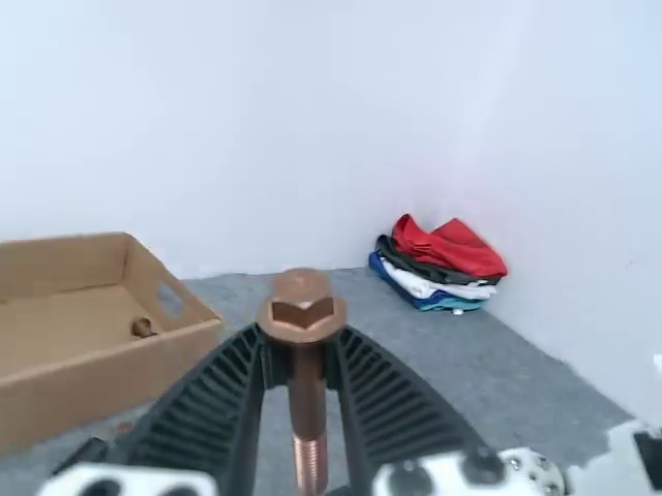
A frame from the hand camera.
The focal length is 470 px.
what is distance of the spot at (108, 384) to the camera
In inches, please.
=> 14.1 inches.
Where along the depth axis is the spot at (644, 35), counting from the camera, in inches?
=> Close to 22.8 inches.
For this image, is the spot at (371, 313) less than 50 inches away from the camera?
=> yes
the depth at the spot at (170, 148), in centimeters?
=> Somewhere near 51.8 centimeters.
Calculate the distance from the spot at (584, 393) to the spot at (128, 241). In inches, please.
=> Just about 24.2 inches.
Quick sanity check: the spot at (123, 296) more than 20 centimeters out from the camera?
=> yes
